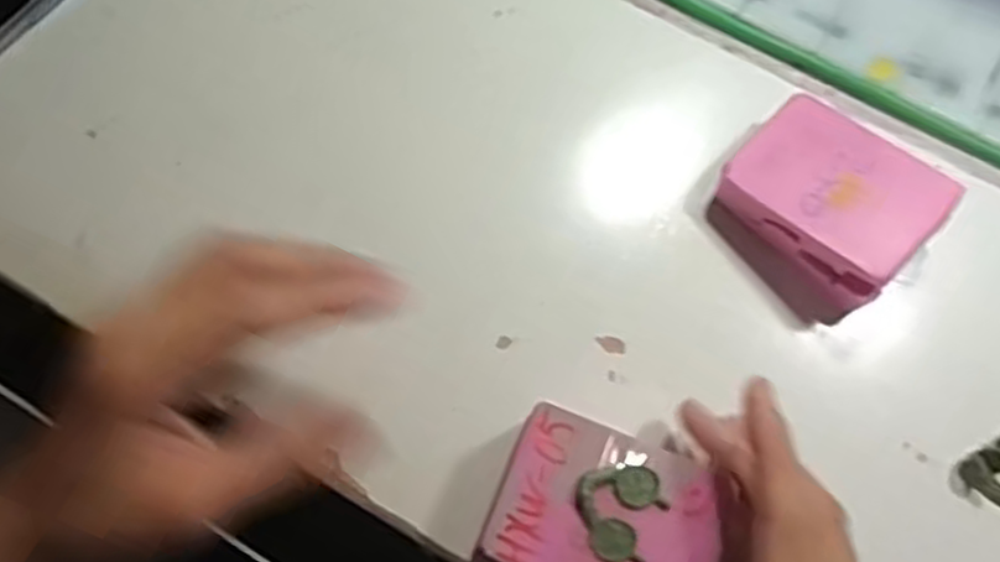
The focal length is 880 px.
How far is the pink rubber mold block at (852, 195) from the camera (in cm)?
36.1
